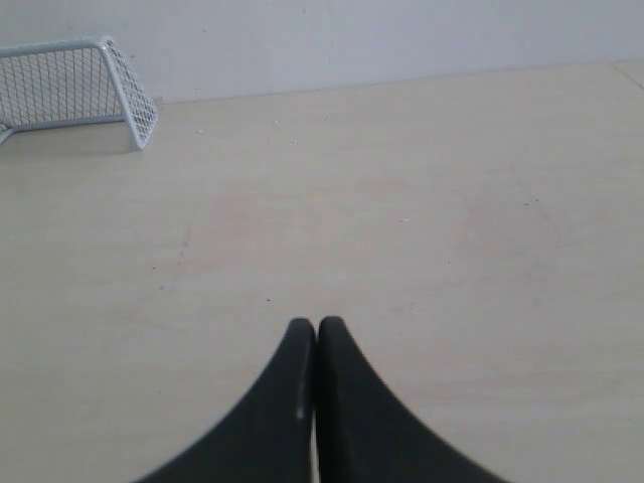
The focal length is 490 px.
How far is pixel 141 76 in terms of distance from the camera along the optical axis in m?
0.659

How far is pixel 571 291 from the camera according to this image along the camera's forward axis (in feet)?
1.141

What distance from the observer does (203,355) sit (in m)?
0.334

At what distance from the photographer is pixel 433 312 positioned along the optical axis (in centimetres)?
34.4

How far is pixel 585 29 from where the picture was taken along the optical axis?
61.4 cm

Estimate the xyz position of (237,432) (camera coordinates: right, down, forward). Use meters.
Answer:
(-0.012, 0.030, 0.070)

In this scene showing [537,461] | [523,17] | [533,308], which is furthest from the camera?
[523,17]

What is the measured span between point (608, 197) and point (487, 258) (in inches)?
5.28

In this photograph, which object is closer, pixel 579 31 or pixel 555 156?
pixel 555 156

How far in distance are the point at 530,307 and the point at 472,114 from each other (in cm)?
29.5

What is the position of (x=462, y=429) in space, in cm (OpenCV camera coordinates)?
(7.8, 11.5, 27.7)

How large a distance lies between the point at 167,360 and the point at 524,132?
41.6 cm

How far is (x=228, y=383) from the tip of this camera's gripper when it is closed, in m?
0.215

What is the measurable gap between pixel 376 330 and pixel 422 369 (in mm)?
41

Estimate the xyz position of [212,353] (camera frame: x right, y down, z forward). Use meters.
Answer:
(-0.073, 0.089, 0.335)

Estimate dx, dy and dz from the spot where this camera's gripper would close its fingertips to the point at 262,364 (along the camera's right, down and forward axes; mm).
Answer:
(-38, 62, 204)

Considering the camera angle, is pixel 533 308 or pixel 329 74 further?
pixel 329 74

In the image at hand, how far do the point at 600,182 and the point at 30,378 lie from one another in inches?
18.71

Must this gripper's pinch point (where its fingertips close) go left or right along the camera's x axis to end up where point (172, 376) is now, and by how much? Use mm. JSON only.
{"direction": "left", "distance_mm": 95}

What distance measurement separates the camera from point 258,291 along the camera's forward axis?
1.237ft

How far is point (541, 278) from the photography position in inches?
14.16

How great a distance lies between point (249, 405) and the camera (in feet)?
0.257

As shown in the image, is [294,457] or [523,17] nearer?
[294,457]

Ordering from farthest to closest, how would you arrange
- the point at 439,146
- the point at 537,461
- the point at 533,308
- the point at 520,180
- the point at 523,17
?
the point at 523,17
the point at 439,146
the point at 520,180
the point at 533,308
the point at 537,461

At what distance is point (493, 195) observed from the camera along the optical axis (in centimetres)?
44.4

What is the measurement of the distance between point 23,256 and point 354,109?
0.387 meters

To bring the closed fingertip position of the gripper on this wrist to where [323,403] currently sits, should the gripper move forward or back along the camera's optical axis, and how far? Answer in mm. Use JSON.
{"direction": "back", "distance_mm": 28}
